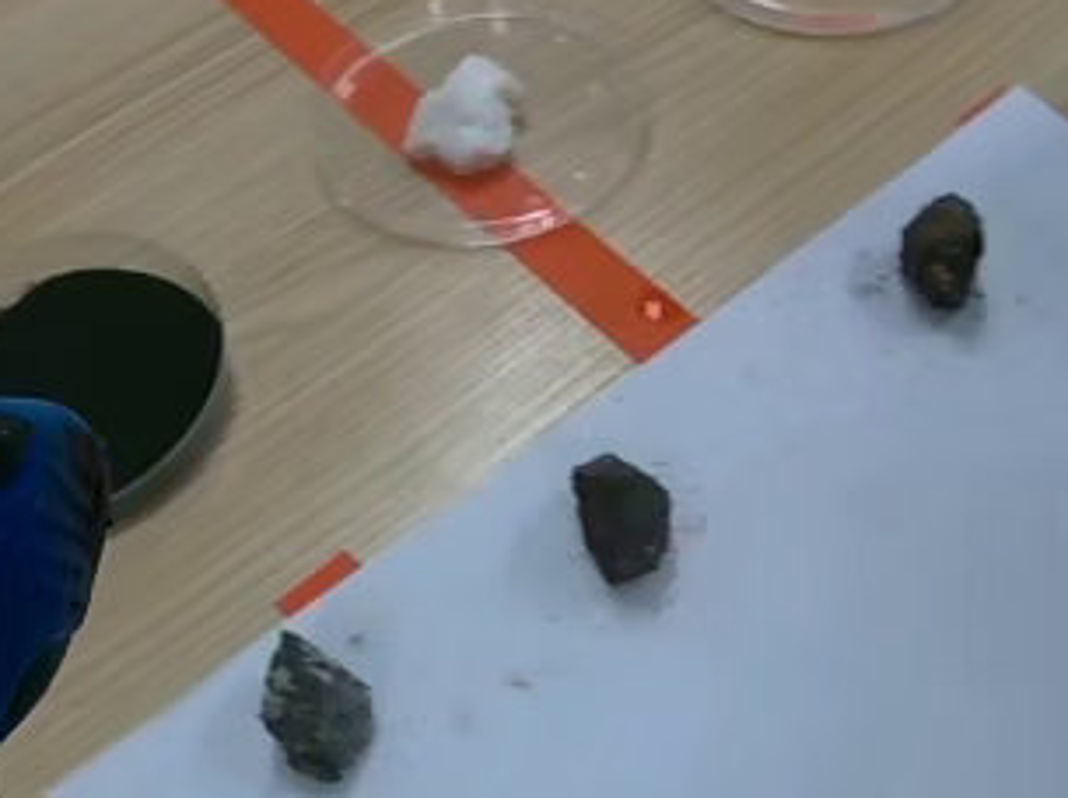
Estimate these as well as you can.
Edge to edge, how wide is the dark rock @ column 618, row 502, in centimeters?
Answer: Approx. 2.0 centimeters
